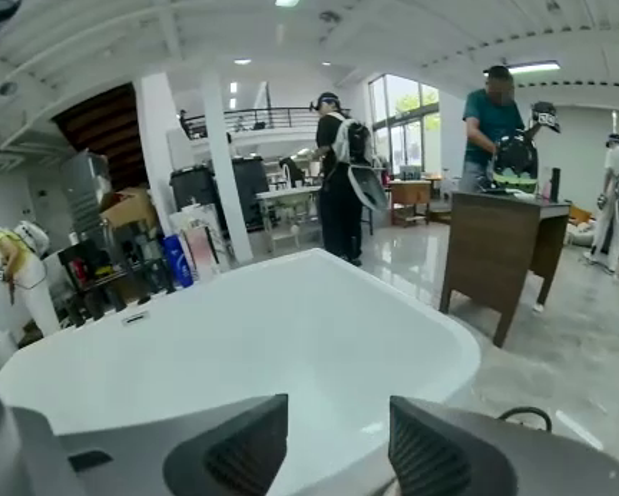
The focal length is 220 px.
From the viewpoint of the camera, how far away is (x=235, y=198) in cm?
274.7

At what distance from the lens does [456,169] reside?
4.655 metres

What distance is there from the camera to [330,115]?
189.5 cm

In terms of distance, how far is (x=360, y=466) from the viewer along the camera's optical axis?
17.7cm

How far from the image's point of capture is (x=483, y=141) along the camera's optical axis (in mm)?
1229

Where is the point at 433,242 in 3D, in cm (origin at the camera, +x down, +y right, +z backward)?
(-11.8, 165.6, -265.1)

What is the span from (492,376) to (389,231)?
9.467 ft

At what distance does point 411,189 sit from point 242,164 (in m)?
2.630

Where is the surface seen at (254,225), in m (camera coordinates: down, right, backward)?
(-0.333, -0.805, -3.207)

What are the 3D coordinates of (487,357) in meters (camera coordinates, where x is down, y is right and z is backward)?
(0.525, 0.905, -0.778)

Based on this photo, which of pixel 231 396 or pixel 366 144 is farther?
pixel 366 144

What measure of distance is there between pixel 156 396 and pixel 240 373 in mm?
360

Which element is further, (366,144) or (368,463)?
(366,144)

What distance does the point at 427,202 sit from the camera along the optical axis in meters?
3.518

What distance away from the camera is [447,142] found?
467.0 cm

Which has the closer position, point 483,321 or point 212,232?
point 483,321

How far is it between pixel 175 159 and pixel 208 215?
212.0cm

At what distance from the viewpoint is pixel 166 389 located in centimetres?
66.7

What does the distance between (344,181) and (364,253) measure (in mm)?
1006

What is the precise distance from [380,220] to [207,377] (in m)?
3.632

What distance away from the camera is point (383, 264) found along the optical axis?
215.7 cm

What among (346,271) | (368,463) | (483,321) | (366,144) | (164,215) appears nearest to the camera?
(368,463)

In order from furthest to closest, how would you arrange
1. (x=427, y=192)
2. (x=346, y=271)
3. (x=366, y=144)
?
(x=427, y=192) > (x=366, y=144) > (x=346, y=271)
